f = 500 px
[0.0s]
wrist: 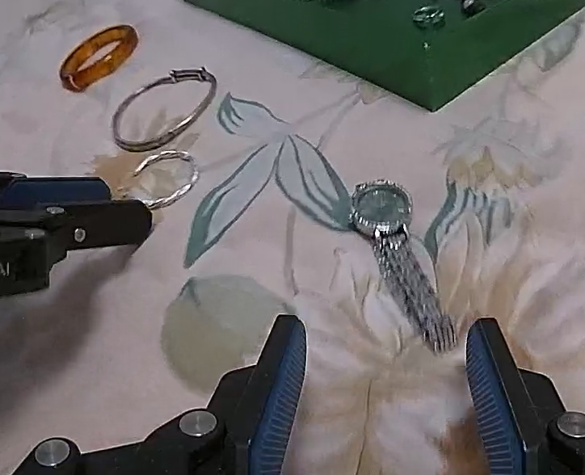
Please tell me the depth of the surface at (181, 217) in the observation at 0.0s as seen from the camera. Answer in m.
0.216 m
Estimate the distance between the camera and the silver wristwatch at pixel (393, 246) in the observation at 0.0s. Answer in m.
0.172 m
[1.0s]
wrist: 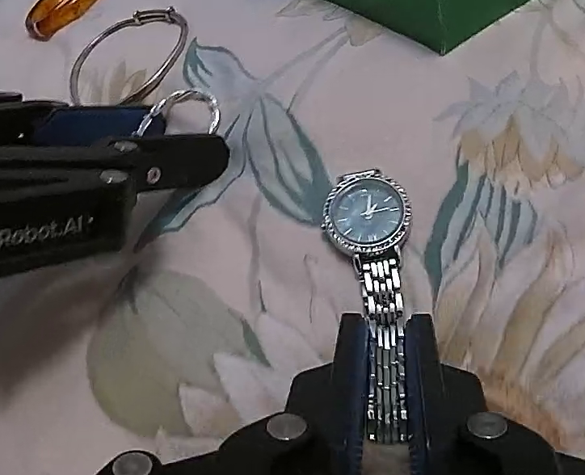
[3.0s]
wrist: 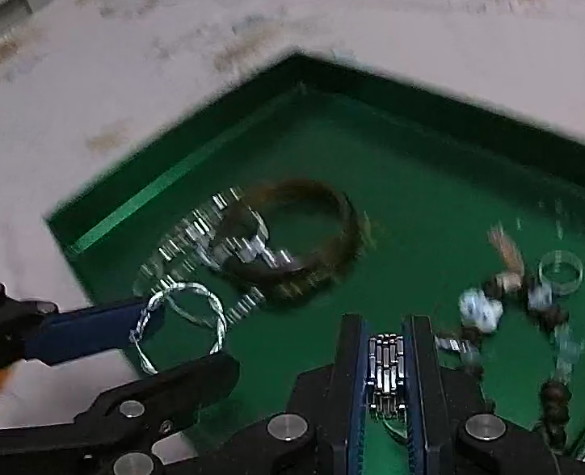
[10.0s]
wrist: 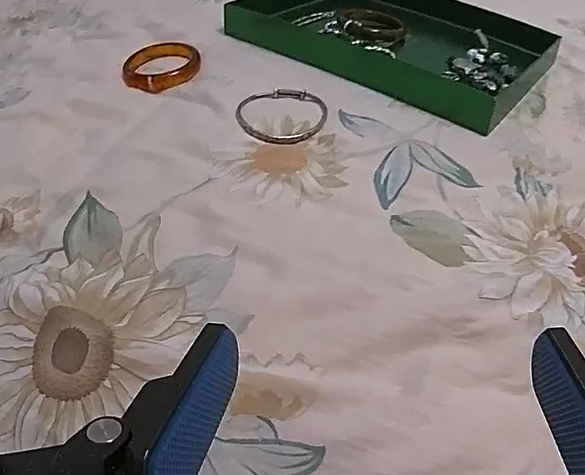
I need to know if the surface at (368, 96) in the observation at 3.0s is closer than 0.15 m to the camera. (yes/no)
no
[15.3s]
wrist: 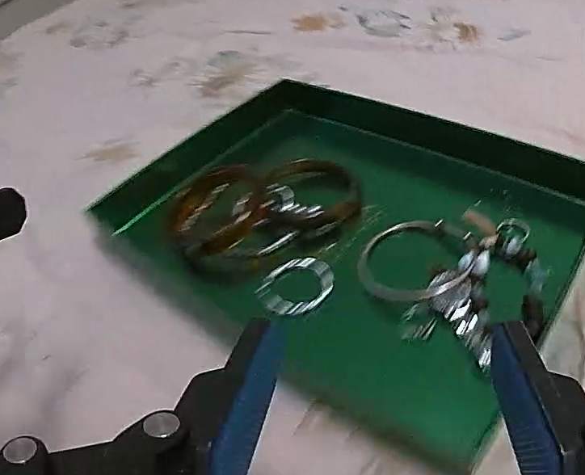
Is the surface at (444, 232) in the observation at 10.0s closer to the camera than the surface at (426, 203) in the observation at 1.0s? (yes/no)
no
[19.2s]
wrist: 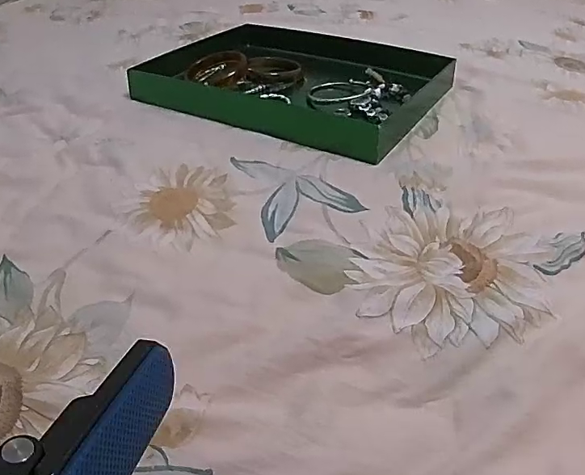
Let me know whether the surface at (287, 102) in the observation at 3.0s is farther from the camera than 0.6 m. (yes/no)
no
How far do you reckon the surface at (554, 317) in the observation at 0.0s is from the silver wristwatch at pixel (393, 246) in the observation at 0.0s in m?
0.061 m
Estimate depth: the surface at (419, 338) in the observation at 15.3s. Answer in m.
0.256 m
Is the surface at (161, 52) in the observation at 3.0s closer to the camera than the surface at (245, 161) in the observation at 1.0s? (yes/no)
no
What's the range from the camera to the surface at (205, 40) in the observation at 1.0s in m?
0.205 m
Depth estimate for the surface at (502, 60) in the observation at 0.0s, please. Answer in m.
0.215 m
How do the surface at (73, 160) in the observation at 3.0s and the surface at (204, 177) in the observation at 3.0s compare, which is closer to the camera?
the surface at (204, 177) in the observation at 3.0s
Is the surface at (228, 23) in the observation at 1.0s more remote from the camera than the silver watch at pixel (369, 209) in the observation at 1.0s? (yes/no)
yes
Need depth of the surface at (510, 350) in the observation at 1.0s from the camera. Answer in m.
0.095 m
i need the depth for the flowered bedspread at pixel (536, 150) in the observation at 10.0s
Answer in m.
0.345 m
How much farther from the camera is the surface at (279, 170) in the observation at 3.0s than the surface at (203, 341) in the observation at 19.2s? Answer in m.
0.056 m
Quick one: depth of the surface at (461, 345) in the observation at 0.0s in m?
0.141 m
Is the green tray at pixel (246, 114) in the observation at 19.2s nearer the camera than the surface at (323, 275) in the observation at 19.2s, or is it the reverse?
the surface at (323, 275) in the observation at 19.2s
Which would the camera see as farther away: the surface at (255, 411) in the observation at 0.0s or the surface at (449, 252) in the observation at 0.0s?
the surface at (449, 252) in the observation at 0.0s
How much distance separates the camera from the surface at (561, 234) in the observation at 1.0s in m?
0.104 m
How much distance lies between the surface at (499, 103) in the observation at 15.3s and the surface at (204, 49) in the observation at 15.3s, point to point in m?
0.410 m
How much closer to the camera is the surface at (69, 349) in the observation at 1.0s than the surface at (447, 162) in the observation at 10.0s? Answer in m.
0.200 m
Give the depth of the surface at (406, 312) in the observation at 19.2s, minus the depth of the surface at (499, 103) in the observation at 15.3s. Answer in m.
-0.146 m
